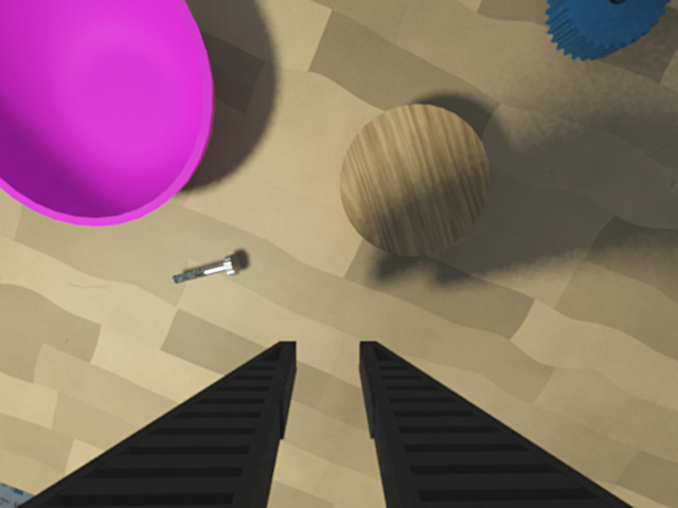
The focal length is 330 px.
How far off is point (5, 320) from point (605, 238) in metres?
0.276

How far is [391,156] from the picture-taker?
0.115 metres

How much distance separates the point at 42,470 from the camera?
179 mm

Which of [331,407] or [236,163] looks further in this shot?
[331,407]

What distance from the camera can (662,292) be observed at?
14.3 centimetres

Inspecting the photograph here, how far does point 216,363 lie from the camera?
6.32 inches

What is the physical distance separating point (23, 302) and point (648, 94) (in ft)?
0.928

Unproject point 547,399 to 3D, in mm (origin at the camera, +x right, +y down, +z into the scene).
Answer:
(98, 68, 157)

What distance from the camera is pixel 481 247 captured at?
5.63 inches

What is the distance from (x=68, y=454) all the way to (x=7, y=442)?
0.107 ft

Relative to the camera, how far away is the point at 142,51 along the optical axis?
0.423ft

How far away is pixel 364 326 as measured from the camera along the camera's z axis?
0.502ft

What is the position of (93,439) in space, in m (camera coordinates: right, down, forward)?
(-0.127, 0.097, 0.173)

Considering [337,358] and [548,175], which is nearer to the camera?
[548,175]

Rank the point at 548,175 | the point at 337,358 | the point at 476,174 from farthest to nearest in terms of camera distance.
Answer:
1. the point at 337,358
2. the point at 548,175
3. the point at 476,174

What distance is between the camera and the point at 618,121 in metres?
0.130

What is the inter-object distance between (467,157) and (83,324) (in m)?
0.185

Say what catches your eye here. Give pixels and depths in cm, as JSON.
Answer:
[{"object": "bowl", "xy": [101, 106], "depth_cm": 13.4}, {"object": "cylinder", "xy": [414, 180], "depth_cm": 11.6}, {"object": "bolt", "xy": [198, 273], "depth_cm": 14.4}, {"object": "gear", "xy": [600, 24], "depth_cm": 11.3}]
